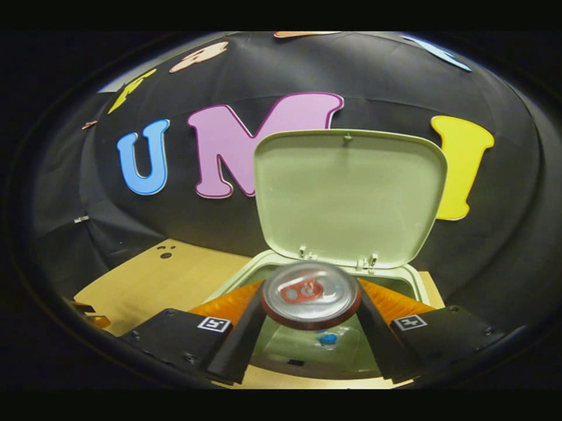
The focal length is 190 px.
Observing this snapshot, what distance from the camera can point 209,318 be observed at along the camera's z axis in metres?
0.07

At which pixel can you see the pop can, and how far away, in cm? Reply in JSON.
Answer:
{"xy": [310, 289], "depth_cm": 9.3}

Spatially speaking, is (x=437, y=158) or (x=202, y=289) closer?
(x=437, y=158)

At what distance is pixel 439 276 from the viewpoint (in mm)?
402

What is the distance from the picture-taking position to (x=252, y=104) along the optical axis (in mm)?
326

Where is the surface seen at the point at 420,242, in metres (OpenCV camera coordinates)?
(0.164, 0.044, 0.170)

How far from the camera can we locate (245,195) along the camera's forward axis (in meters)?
0.45

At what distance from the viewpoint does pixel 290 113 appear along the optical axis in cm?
31.4

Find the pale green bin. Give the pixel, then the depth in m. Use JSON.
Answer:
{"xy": [413, 280], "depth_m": 0.162}

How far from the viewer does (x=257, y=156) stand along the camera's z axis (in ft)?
0.64

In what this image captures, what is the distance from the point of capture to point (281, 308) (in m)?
0.09

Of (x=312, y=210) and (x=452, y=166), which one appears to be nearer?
(x=312, y=210)

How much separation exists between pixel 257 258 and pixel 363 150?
194 mm

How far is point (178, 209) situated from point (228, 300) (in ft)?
1.86

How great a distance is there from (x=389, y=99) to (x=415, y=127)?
0.259 feet

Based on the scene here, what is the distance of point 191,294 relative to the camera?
18.61 inches

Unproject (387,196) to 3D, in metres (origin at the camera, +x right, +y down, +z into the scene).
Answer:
(0.109, -0.017, 0.167)

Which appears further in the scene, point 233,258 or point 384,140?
point 233,258

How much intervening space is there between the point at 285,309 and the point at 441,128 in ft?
1.38
